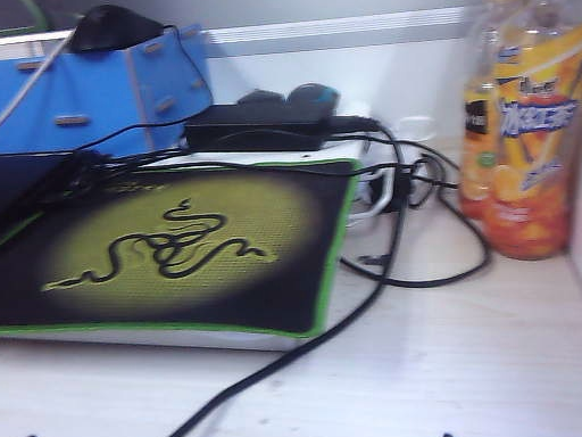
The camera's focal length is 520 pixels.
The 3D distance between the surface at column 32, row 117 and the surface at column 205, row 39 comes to 0.247 m.
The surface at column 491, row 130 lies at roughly 0.443 m from the camera.
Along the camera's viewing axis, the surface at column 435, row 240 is 0.475 m out.
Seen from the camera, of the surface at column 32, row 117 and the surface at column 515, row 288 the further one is the surface at column 32, row 117.
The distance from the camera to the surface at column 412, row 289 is 0.412 m.
